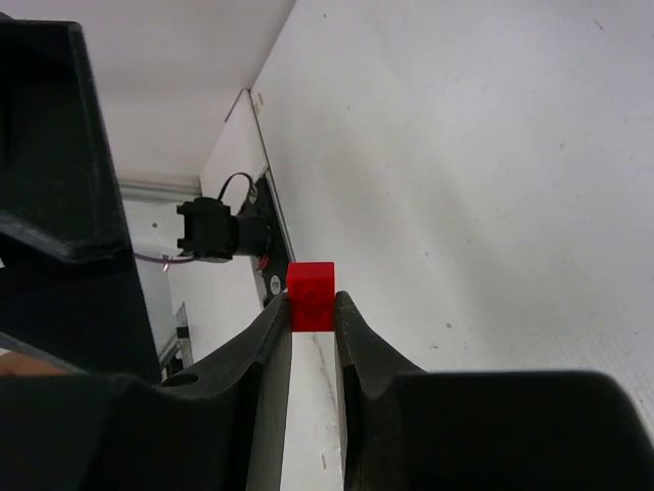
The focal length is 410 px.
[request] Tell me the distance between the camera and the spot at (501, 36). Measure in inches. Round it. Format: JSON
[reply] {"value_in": 13}
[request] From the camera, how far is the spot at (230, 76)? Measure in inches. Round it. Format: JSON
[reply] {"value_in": 29}
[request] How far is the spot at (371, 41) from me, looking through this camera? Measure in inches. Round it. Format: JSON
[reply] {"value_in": 18}
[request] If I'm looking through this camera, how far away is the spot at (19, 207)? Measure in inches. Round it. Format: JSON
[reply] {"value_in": 4}
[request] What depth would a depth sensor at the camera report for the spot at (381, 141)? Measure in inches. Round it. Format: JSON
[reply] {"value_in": 17}
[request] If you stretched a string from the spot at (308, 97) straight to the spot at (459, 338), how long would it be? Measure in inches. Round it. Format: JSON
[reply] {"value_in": 15}
